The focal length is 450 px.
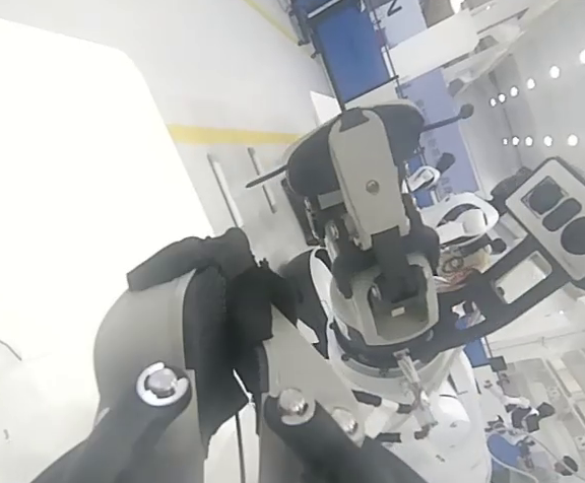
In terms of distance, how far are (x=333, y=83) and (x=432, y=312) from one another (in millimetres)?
6475

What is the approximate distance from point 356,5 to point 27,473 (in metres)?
6.419

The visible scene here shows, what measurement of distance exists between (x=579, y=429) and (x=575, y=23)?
504.9 cm

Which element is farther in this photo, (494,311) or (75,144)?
(75,144)

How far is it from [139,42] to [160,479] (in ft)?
8.306

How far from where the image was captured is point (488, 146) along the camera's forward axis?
7.117 metres

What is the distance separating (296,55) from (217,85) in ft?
9.349

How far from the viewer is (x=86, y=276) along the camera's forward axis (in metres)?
0.478

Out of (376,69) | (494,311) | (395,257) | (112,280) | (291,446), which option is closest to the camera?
(291,446)

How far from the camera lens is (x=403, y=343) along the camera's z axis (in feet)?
0.843

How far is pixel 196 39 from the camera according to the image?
3.014 metres

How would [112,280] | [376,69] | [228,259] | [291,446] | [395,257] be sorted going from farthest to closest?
[376,69], [112,280], [395,257], [228,259], [291,446]

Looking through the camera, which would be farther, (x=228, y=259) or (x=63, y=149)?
(x=63, y=149)

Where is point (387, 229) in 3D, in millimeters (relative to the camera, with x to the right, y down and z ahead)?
(37, -3, 192)

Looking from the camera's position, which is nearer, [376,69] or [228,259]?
[228,259]

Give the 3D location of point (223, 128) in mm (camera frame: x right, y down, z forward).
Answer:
(-459, -695, 2900)

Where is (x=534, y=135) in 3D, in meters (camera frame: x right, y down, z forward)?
(3.278, -1.405, 6.961)

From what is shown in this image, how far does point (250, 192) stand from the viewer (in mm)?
2923

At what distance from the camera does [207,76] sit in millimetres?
2972

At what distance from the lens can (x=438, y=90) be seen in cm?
657.0

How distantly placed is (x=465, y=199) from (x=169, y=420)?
2682 millimetres

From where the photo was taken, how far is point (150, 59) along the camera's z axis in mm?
2322

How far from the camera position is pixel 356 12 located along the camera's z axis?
597.5 centimetres
